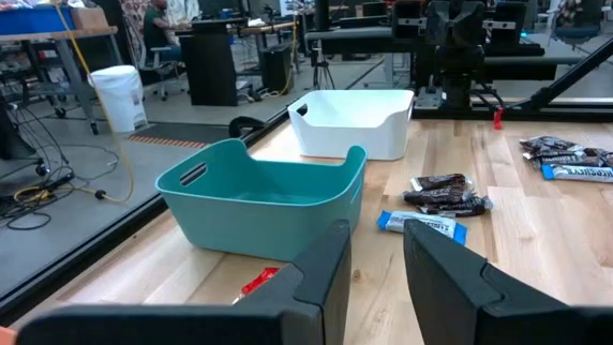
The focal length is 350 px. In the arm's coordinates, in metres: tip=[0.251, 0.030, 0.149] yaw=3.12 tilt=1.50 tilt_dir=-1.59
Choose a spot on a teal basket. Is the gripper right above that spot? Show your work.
Teal basket: pixel (253, 207)
Where the gripper would land: below the picture
Gap right in the picture ≈ -0.094 m
Gap up in the picture ≈ 0.170 m
Picture right, in the arm's axes = (cos(yaw), sin(yaw)) = (cos(3.12), sin(3.12)) = (-1.000, 0.022)
Picture up, in the arm's axes = (-sin(yaw), cos(yaw)) = (-0.022, -1.000)
Move = gap right × picture right + gap up × picture up = -0.094 × (-1.000, 0.022) + 0.170 × (-0.022, -1.000) = (0.090, -0.172) m
New position = tip + move = (0.251, 0.030) + (0.090, -0.172) = (0.341, -0.142) m
Distance to move = √(0.090² + (-0.172)²) = 0.194 m
Lined up (within 0.02 m)? 0.194 ≥ 0.02, so no
